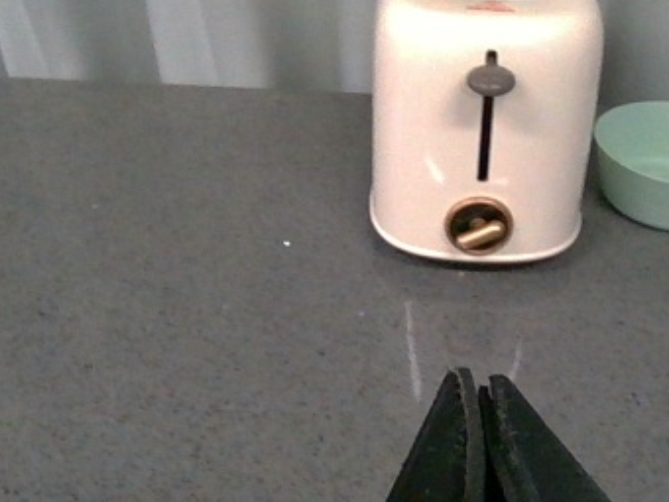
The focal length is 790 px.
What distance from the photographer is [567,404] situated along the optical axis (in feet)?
1.301

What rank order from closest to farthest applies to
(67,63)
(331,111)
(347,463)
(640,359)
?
(347,463) < (640,359) < (331,111) < (67,63)

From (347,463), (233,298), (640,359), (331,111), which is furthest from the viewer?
(331,111)

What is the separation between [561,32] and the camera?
39.7 centimetres

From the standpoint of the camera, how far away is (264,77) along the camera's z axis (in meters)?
0.726

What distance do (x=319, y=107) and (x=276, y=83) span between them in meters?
0.060

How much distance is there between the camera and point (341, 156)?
62.1cm

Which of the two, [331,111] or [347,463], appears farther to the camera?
[331,111]

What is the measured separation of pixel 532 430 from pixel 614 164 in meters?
0.460

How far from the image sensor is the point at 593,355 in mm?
426

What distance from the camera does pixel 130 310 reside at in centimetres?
47.7

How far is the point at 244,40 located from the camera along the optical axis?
70.2 centimetres

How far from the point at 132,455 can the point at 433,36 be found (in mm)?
257

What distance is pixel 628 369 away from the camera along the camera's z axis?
1.364 ft

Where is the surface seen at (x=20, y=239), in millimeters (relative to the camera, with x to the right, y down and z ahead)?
(-209, -8, 544)

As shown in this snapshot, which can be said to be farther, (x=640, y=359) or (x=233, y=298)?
(x=233, y=298)

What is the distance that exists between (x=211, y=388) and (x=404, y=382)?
101 millimetres

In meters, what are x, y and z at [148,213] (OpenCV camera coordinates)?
(-0.129, -0.027, 0.563)

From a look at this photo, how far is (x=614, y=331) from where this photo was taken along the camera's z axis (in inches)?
17.32

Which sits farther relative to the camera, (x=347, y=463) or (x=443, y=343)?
(x=443, y=343)

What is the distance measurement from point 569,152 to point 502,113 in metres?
0.051

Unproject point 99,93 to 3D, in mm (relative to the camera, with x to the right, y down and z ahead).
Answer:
(-215, -145, 739)

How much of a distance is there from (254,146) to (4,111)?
242mm
